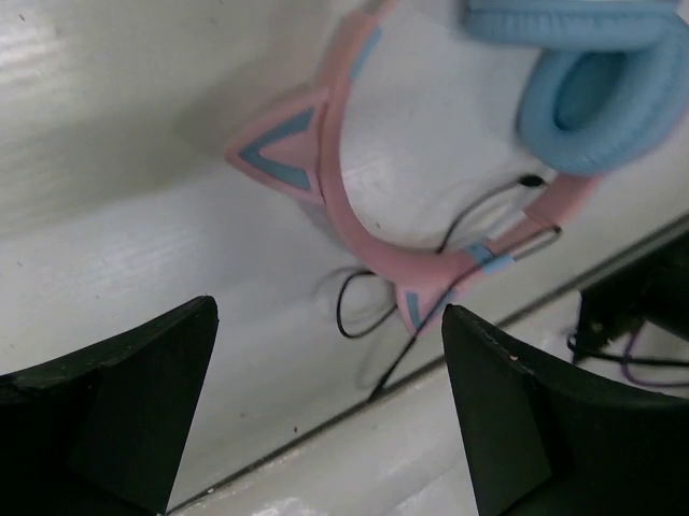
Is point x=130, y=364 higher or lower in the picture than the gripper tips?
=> lower
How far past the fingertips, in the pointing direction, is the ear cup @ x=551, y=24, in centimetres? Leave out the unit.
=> 10
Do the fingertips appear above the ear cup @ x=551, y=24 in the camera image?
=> no
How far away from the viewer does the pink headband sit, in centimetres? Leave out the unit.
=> 18
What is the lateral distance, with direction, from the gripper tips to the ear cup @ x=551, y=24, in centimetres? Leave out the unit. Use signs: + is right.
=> 9
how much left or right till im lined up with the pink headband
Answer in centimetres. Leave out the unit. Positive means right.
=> -2
